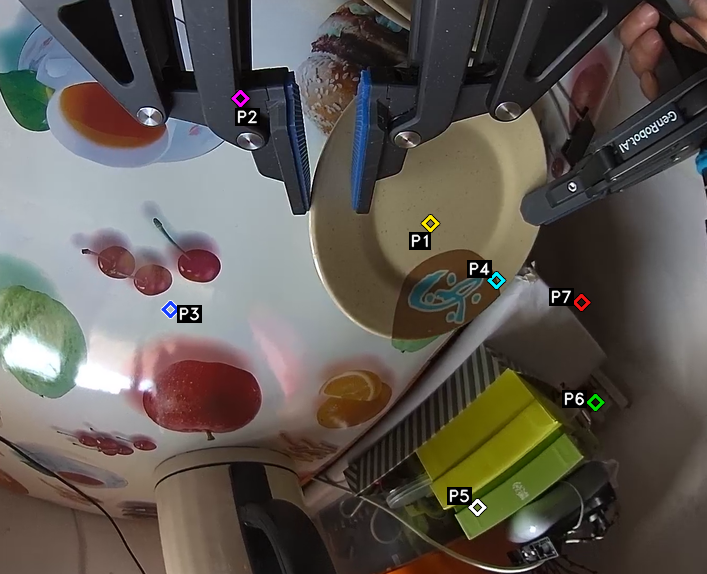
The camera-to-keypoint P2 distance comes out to 63 mm.
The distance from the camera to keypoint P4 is 193 mm.
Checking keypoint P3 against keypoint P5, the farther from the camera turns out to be keypoint P5.
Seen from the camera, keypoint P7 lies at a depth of 784 mm.
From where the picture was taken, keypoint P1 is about 164 mm away.
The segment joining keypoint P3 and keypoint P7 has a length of 990 mm.
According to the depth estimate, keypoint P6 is 641 mm from the camera.
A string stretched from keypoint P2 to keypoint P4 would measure 179 mm.
